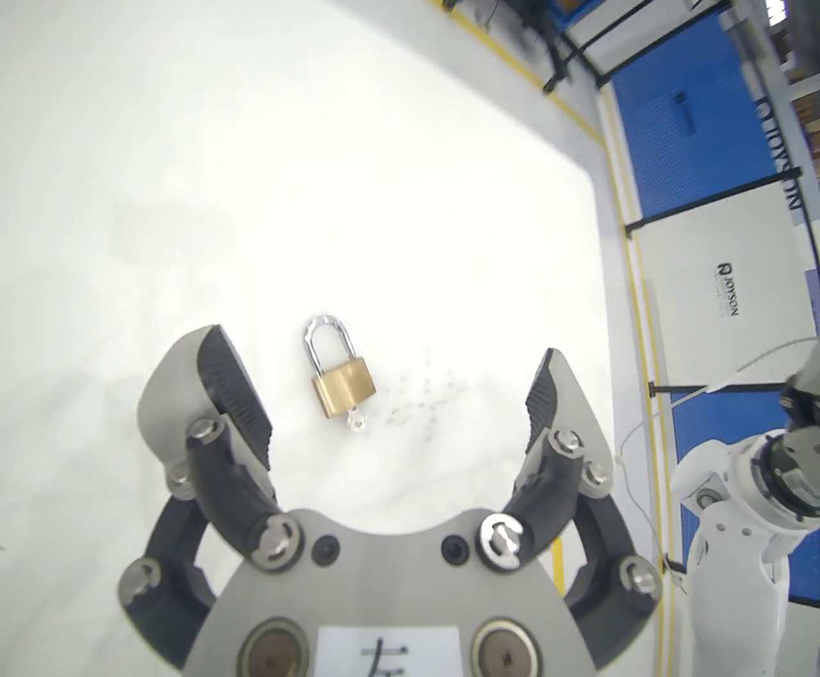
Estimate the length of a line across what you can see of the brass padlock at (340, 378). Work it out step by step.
Real size: about 10.1 cm
Edge pixels: (315, 317), (362, 429)
Size in the image = sqrt((362 - 315)^2 + (429 - 317)^2) = 121 px
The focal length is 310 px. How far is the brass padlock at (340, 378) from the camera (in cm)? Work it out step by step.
Distance = focal length * real size / size in the image = 310 * 10.1 / 121 = 25.9 cm
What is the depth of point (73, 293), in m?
0.162
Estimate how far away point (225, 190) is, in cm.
21.2
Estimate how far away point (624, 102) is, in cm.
257.7
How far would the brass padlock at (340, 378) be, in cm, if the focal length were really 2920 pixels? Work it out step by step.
Distance = focal length * real size / size in the image = 2920 * 10.1 / 121 = 243.7 cm
